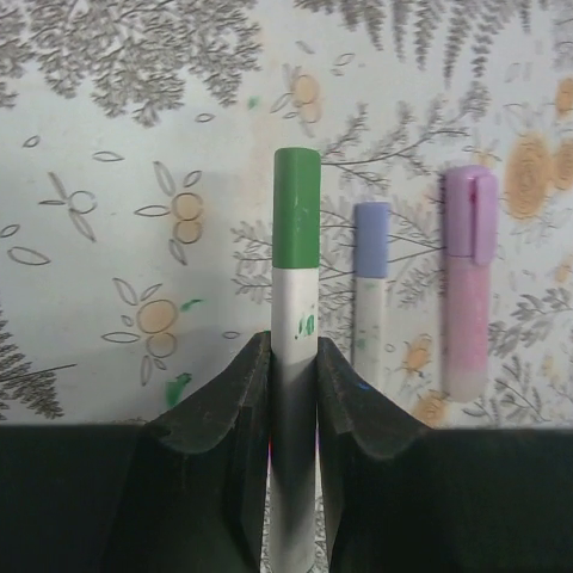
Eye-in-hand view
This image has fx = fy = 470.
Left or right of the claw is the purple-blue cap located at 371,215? right
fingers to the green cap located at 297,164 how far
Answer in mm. 60 mm
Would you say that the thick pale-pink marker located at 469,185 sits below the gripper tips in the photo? no
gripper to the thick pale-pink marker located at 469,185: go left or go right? right
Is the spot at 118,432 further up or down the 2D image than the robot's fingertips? down
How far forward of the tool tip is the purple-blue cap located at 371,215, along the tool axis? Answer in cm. 6.2 cm
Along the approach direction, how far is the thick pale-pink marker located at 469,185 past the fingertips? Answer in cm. 8.7 cm
